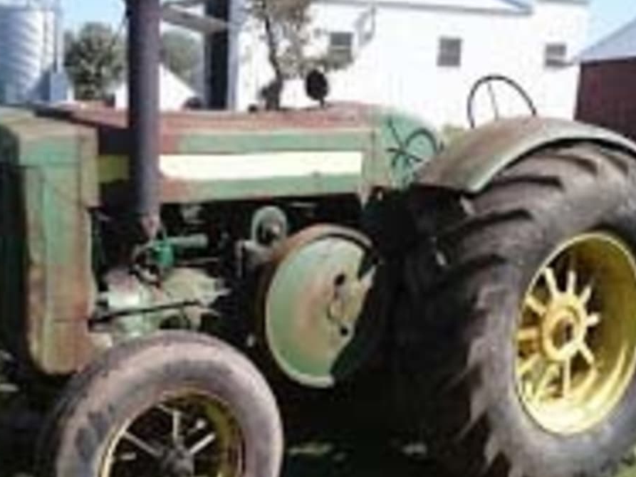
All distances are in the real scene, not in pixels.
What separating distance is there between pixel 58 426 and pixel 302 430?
70.6 inches

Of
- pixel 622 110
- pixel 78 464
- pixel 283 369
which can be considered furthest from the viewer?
pixel 622 110

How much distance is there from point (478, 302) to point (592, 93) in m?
27.2

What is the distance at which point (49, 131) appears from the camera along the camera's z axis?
481cm

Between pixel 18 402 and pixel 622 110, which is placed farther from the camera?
pixel 622 110

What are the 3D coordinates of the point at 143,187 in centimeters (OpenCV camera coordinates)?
(-60, -18, 484)

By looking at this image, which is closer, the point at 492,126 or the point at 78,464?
the point at 78,464

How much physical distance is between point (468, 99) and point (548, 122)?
616 mm

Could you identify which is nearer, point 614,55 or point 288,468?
point 288,468

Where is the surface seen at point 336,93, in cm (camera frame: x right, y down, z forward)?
(55, -432, 4192)

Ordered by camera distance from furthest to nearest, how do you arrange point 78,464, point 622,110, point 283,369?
point 622,110 > point 283,369 > point 78,464

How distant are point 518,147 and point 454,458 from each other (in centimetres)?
117

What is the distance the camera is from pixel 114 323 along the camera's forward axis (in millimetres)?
4978

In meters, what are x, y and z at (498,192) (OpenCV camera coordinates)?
(0.66, -0.17, 5.14)

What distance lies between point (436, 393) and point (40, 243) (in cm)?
150

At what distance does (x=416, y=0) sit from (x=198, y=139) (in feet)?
131

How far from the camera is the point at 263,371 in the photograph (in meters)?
5.21

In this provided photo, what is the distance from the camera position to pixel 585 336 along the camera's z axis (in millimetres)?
5758

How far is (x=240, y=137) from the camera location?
16.9ft

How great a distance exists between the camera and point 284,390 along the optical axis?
213 inches

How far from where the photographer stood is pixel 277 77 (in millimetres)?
5809

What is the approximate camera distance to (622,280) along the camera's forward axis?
225 inches

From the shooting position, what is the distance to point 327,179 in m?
5.40
